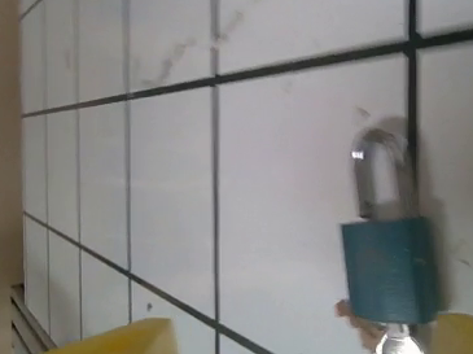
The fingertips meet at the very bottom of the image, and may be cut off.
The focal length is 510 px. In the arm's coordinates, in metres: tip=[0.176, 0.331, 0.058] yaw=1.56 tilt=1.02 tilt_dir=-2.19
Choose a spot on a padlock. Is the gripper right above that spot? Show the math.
Padlock: pixel (389, 253)
Where the gripper would land: (454, 304)
Error right in the image ~ -0.011 m
Error up in the image ~ 0.011 m
Image right, in the arm's axes = (cos(yaw), sin(yaw)) = (cos(1.56), sin(1.56)) = (0.011, 1.000)
Image up, in the arm's axes = (-sin(yaw), cos(yaw)) = (-1.000, 0.011)
Move = error right * image right + error up * image up = -0.011 * (0.011, 1.000) + 0.011 * (-1.000, 0.011) = (-0.011, -0.011) m
Goal = tip + move = (0.176, 0.331) + (-0.011, -0.011) = (0.165, 0.320) m
Length of the move = sqrt((-0.011)**2 + (-0.011)**2) = 0.016 m
Lined up (within 0.02 m)? 0.016 < 0.02, so yes
